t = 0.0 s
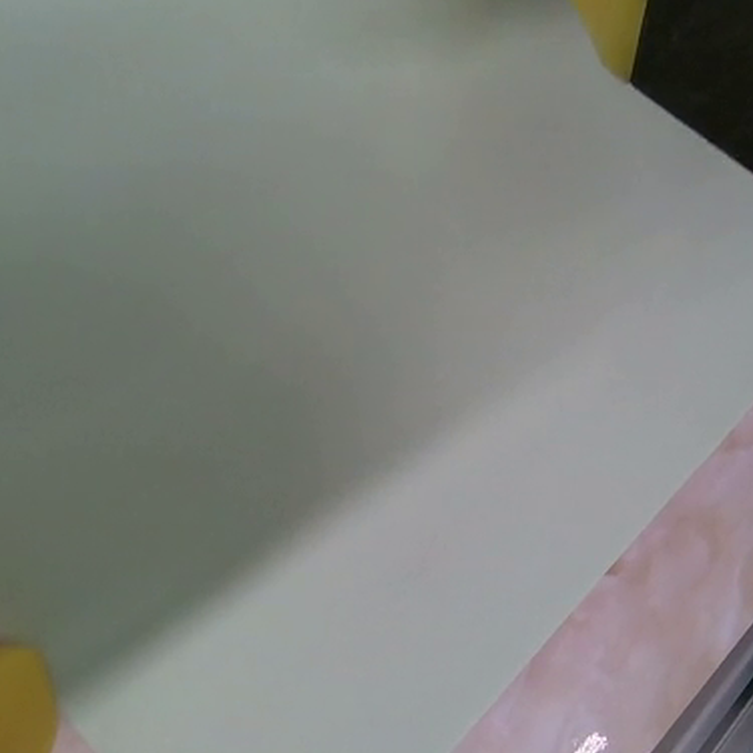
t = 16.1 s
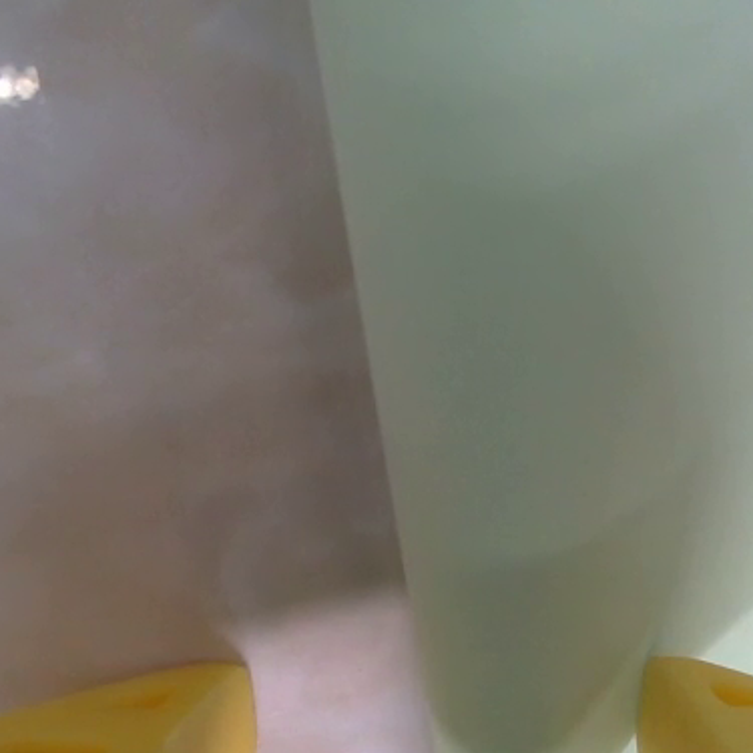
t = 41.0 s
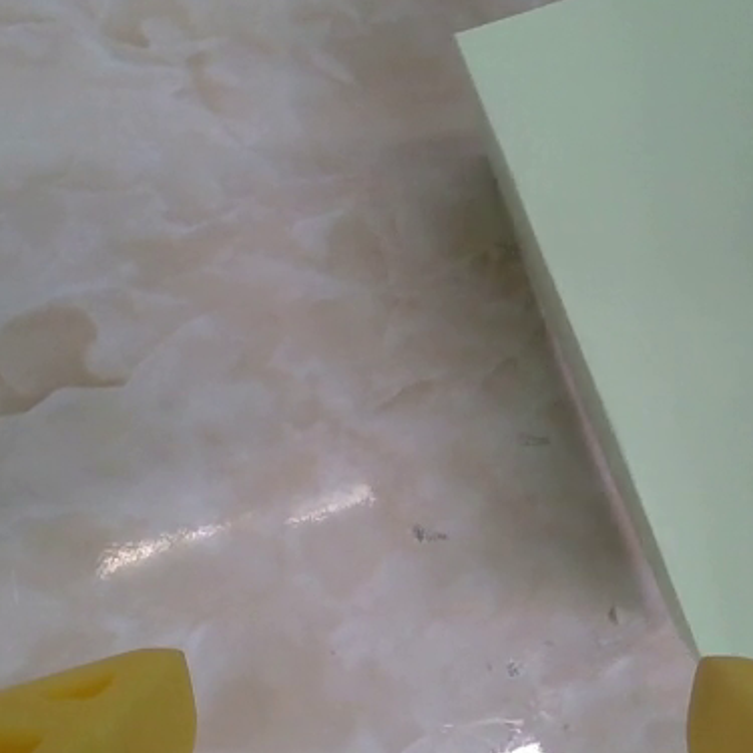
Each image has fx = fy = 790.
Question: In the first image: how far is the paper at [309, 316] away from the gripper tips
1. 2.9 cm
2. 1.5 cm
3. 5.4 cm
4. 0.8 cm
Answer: 3

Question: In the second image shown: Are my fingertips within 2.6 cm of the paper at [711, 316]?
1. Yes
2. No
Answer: 2

